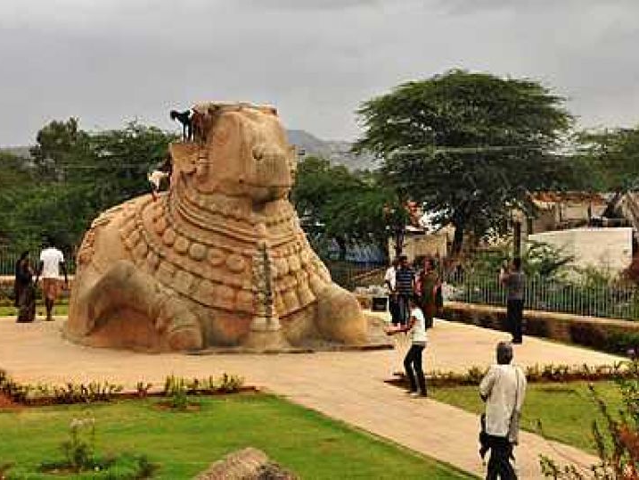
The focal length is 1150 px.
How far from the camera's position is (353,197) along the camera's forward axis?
33.6m

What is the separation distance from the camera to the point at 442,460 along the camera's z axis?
9.02 m

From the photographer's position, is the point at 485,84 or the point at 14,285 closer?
the point at 14,285

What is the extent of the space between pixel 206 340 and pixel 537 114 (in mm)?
22839

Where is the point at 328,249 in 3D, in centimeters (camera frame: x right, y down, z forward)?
(28, 30, 3641)

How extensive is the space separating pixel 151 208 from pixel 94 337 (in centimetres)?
194

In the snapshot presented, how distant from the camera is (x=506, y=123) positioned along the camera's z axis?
3494 centimetres

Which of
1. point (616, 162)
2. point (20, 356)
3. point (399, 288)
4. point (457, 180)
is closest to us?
point (20, 356)

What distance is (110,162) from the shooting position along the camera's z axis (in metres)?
35.9

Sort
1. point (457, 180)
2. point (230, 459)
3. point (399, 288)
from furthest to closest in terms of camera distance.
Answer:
point (457, 180)
point (399, 288)
point (230, 459)

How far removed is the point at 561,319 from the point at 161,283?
307 inches

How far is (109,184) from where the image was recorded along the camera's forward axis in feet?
114

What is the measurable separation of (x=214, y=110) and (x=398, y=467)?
7.92 m

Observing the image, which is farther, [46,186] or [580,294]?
[46,186]

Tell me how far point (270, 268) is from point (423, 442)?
5.40 metres

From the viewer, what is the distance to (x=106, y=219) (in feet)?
54.3

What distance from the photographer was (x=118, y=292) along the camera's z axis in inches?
579

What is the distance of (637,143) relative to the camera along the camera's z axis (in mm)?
44827

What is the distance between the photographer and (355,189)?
3510cm

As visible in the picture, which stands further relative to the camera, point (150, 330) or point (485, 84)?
point (485, 84)

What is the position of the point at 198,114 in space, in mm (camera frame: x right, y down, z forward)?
(-1653, -1708, 15670)

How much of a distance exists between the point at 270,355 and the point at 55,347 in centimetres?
300

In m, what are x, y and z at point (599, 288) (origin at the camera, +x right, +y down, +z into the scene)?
(4.84, 0.84, 19.88)
